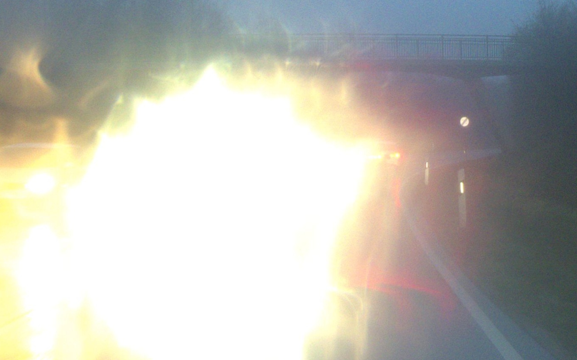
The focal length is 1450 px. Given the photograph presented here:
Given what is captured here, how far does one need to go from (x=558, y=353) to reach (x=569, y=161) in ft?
113

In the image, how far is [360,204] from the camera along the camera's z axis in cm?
3737

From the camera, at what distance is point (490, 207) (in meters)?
25.8

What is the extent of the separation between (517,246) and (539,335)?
8.63 meters

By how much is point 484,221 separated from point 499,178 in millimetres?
813

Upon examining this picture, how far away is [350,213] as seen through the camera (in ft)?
123

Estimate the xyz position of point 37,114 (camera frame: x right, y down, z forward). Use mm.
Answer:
(-10200, -2664, 59334)

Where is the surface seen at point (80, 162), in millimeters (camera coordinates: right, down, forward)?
(-3960, -329, 27748)

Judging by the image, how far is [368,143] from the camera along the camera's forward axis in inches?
1473

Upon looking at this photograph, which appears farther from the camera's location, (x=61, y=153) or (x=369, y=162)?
(x=369, y=162)

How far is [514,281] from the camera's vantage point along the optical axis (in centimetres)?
1604

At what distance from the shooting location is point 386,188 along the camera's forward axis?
37.4 meters

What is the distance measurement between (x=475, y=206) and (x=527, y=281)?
10109mm

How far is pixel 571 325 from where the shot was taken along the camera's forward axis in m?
12.3

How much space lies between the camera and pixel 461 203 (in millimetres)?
25866

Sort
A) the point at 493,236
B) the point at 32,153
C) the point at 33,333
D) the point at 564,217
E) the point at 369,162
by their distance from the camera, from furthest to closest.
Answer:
the point at 369,162 → the point at 564,217 → the point at 32,153 → the point at 493,236 → the point at 33,333

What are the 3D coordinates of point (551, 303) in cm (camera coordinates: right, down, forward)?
(262, 122, 1439)

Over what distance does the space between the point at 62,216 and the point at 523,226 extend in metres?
8.74

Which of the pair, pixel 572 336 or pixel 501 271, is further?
pixel 501 271

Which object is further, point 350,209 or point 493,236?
point 350,209

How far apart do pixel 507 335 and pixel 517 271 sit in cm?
553

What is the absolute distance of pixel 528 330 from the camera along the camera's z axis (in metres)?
12.5

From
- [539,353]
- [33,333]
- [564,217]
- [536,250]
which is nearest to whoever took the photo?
[539,353]
